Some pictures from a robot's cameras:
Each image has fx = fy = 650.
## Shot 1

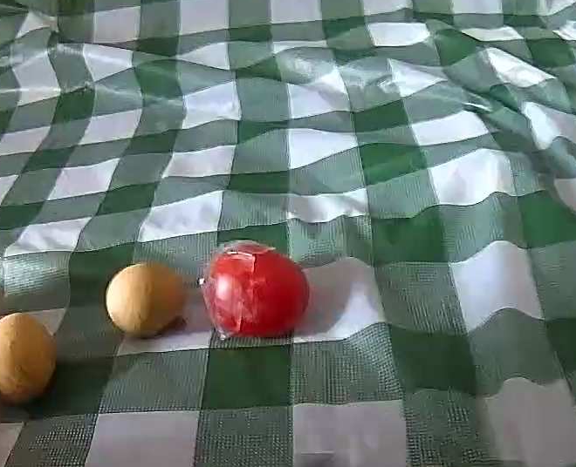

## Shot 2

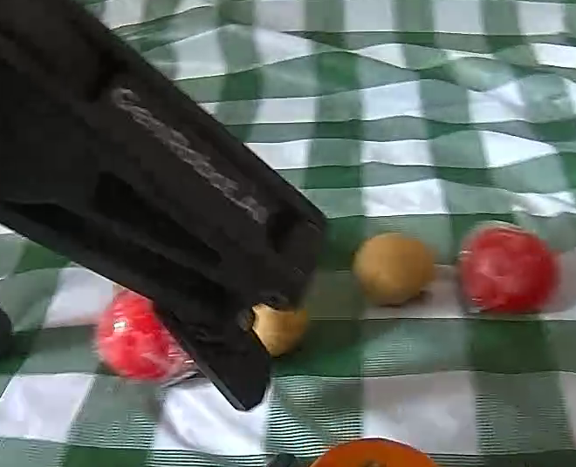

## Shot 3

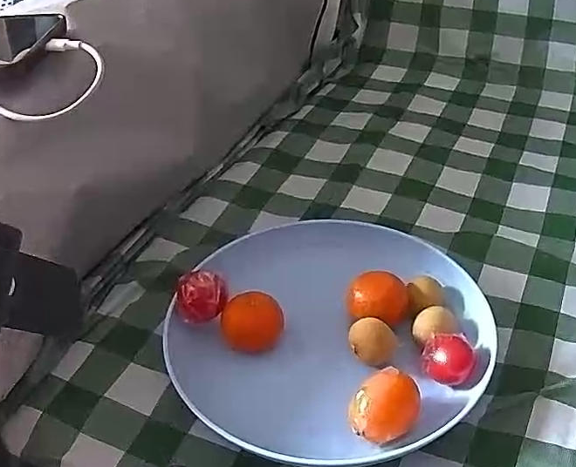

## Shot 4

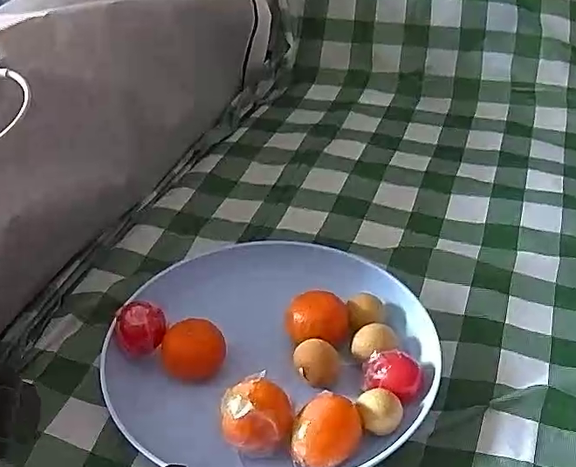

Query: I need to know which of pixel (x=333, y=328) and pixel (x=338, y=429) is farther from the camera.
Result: pixel (x=333, y=328)
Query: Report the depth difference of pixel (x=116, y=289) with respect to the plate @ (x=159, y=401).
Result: 8.6 centimeters
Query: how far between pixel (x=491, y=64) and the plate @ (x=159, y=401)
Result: 49.5 centimeters
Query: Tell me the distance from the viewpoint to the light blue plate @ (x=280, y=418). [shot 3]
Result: 34.9 centimeters
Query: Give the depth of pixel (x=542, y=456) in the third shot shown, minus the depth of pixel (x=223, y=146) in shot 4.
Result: -28.7 centimeters
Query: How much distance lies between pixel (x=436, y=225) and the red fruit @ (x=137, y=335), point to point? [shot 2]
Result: 12.2 centimeters
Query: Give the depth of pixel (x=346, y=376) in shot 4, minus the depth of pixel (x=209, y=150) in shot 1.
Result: 5.3 centimeters
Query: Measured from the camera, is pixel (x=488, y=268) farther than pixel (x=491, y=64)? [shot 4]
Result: no
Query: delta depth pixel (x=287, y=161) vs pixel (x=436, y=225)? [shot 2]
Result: 7.0 centimeters
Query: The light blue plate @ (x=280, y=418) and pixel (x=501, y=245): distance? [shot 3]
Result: 21.7 centimeters
